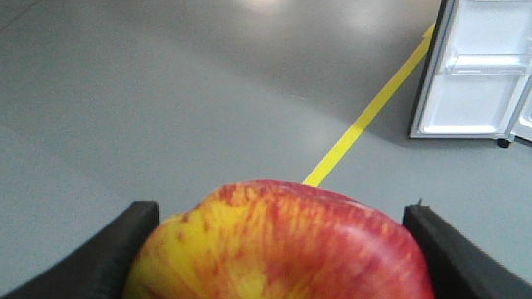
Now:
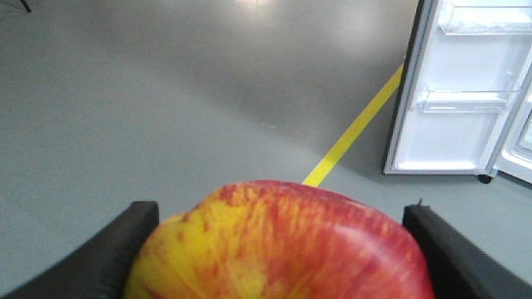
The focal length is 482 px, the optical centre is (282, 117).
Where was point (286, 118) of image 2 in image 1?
[314, 90]
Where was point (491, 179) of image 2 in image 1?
[509, 144]
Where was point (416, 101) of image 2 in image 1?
[444, 65]
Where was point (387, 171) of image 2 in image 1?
[413, 135]
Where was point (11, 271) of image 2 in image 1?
[69, 221]
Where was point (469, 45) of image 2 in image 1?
[495, 11]
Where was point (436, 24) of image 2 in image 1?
out of view
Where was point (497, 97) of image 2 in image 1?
[518, 62]
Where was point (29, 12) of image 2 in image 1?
out of view
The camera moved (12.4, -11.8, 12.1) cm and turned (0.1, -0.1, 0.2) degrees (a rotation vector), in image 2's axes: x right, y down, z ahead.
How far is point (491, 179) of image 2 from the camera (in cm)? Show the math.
In image 1: (509, 144)
Lens distortion: small
Corrected for the turn = (509, 144) rotated by (-0.1, 0.1, -0.2) degrees = (510, 144)
Parallax in y = 144 - 179 = -35 px
Pixels from centre = 144 - 117 = 27 px
Depth = (focal length * move down - pixels from centre * move ahead) / parallax = (482 * (-11.8) - 27 * 12.1) / (-35) = (-5687.6 - 326.7) / (-35) = -6014.3 / (-35) = 171.8 cm
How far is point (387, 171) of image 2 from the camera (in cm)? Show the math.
In image 1: (413, 135)
Lens distortion: small
Corrected for the turn = (413, 135) rotated by (-0.1, 0.1, -0.2) degrees = (414, 135)
Parallax in y = 135 - 171 = -36 px
Pixels from centre = 135 - 117 = 18 px
Depth = (focal length * move down - pixels from centre * move ahead) / parallax = (482 * (-11.8) - 18 * 12.1) / (-36) = (-5687.6 - 217.8) / (-36) = -5905.4 / (-36) = 164.0 cm
